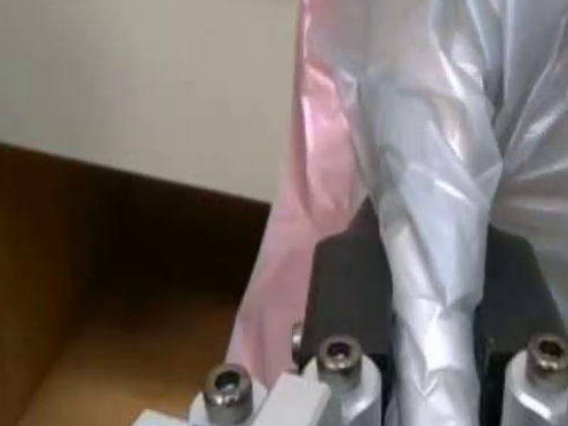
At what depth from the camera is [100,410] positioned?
0.496 m

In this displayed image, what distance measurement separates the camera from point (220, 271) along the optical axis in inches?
25.21

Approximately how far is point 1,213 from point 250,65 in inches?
8.04

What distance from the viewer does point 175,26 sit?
0.994 ft

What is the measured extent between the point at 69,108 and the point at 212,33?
88mm

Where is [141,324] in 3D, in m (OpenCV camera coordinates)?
(-0.136, 0.082, 0.569)

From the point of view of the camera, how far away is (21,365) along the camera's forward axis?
0.469 metres

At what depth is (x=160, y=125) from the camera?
32.4 centimetres

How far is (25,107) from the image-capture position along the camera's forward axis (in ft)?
1.079

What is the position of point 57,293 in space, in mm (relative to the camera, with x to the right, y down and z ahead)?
(-193, 52, 514)

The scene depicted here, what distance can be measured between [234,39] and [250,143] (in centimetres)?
4.5

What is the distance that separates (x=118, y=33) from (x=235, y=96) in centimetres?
6.4

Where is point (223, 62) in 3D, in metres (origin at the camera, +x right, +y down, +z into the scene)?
(-0.031, -0.061, 0.307)

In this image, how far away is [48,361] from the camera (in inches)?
20.28

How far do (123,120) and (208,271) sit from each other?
32.4cm

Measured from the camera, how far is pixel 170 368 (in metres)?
0.537

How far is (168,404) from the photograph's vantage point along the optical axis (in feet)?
1.668

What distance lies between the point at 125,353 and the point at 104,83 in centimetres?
27.5
